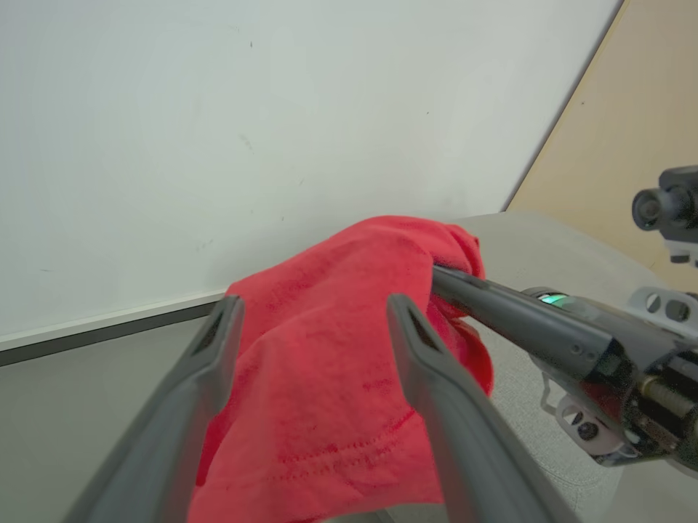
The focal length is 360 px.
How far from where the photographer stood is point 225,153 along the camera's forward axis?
65.4cm

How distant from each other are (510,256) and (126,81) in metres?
0.760

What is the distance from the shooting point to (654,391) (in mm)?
128

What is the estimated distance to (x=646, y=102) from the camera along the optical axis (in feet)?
3.904

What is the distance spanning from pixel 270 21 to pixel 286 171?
10.98 inches

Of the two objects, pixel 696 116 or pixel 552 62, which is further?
pixel 552 62

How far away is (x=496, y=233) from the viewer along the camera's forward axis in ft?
2.880

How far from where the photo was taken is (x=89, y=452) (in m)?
0.507

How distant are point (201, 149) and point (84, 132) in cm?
18.4

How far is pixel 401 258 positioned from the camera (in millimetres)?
155

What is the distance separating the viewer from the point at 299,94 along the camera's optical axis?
701 mm

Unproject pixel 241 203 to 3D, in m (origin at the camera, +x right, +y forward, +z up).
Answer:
(-0.228, 0.739, 0.125)

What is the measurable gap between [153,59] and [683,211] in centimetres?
61.4

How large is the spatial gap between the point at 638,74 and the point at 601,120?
15.7 cm

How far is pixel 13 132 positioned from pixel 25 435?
472 millimetres

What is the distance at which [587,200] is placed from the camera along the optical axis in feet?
4.529

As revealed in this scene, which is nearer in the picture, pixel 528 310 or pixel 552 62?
pixel 528 310

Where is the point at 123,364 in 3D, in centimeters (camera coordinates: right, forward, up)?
(-46.1, 66.7, -21.2)

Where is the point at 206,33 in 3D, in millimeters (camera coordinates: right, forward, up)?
(-220, 532, 354)

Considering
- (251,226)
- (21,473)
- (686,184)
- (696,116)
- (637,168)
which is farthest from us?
(637,168)

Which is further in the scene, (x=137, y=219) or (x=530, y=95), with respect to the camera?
(x=530, y=95)

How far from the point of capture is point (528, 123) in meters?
1.434

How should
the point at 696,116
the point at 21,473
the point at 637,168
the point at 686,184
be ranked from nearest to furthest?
1. the point at 686,184
2. the point at 21,473
3. the point at 696,116
4. the point at 637,168
